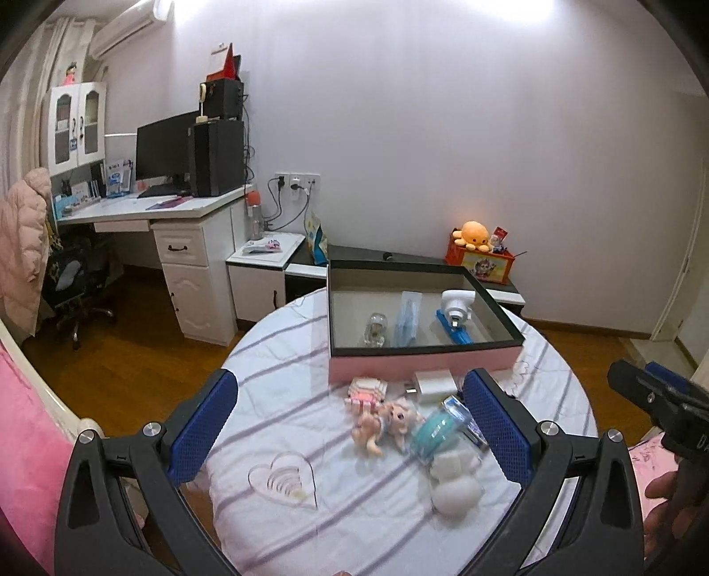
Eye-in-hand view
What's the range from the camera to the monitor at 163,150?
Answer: Close to 114.0 centimetres.
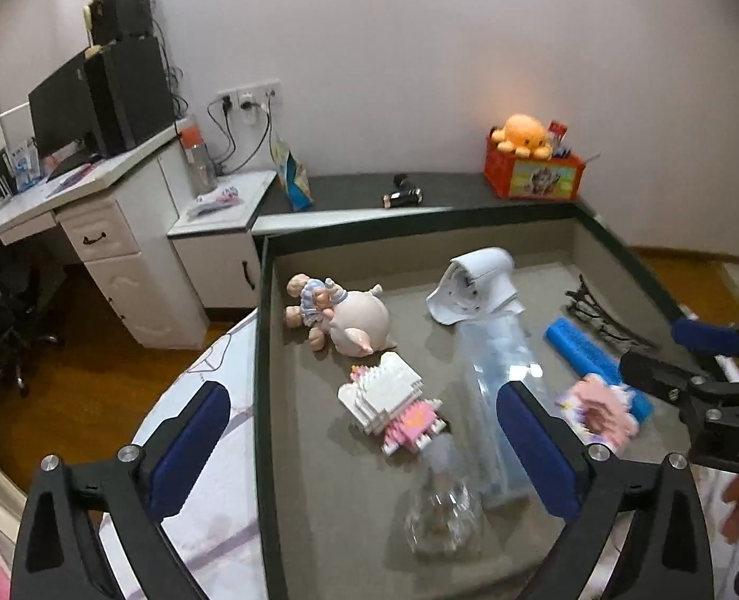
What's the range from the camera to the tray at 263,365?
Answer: Close to 15.6 centimetres.
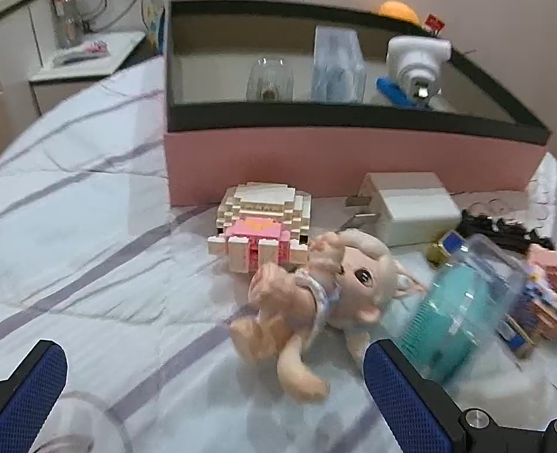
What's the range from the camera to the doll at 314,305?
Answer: Close to 11.7 centimetres.
